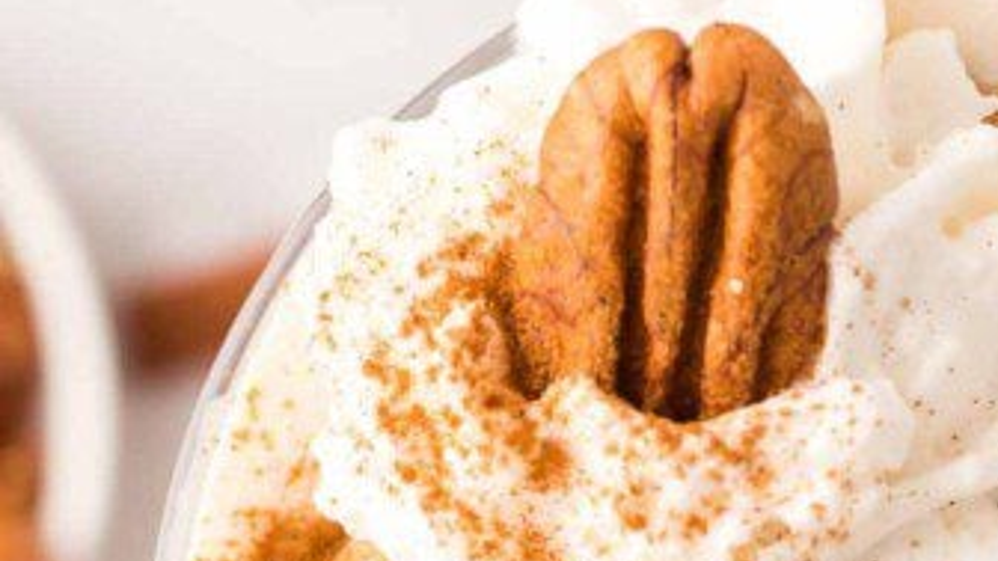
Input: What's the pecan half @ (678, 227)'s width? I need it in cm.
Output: 1.7 cm
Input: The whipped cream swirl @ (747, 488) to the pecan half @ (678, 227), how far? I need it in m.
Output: 0.015 m
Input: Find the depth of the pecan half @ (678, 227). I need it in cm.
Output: 22.2 cm
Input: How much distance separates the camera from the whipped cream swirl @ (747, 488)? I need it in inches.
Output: 8.8 in
